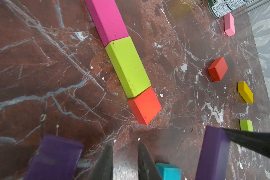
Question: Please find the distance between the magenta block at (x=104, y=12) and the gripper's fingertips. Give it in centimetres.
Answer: 12.5 centimetres.

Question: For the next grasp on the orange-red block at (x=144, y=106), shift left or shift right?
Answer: Right.

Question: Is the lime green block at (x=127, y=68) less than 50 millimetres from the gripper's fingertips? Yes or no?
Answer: No.

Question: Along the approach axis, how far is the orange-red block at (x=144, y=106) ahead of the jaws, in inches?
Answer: 1.6 inches.

